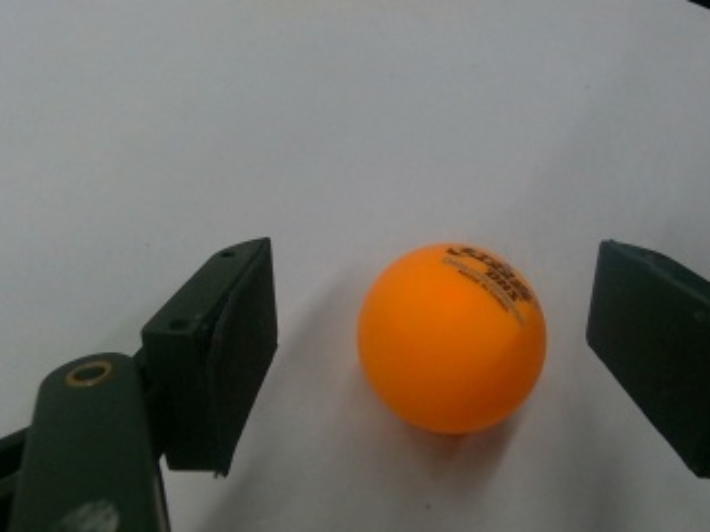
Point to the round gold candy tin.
Not in view.
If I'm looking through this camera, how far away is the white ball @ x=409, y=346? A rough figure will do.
Not in the image.
